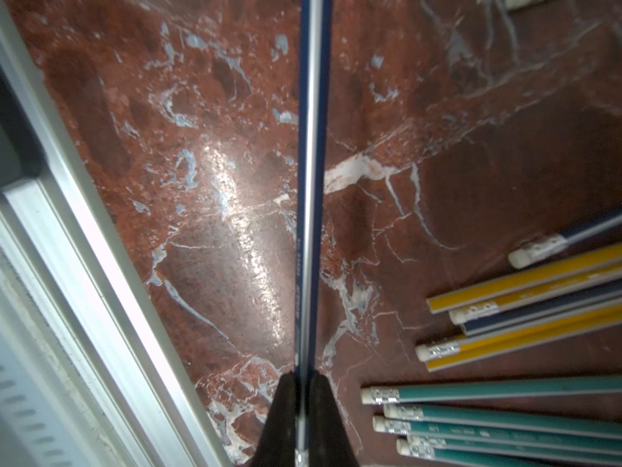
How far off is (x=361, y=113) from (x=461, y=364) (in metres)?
0.129

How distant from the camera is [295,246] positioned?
0.414ft

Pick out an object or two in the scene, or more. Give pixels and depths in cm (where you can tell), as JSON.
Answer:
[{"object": "red marble tabletop", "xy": [220, 242], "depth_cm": 12.7}, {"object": "thin dark navy pencil", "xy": [310, 162]}]

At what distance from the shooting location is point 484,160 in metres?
0.113

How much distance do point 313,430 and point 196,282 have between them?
0.304 ft

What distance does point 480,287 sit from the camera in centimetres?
12.4

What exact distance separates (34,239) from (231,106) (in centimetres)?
12.2

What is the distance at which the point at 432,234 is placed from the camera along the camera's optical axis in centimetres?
12.2

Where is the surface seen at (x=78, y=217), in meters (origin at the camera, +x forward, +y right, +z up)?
(0.125, -0.115, 0.007)

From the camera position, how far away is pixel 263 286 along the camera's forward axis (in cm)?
13.3

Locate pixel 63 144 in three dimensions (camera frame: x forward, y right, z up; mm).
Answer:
(116, -113, 38)

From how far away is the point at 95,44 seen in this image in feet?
0.345

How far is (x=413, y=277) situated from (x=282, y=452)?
0.092 metres

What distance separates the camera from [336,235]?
124mm

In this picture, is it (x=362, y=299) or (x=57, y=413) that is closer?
(x=362, y=299)

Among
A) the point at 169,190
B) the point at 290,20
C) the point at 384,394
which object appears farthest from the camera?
the point at 384,394

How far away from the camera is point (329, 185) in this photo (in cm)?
11.8

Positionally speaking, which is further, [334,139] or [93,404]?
[93,404]
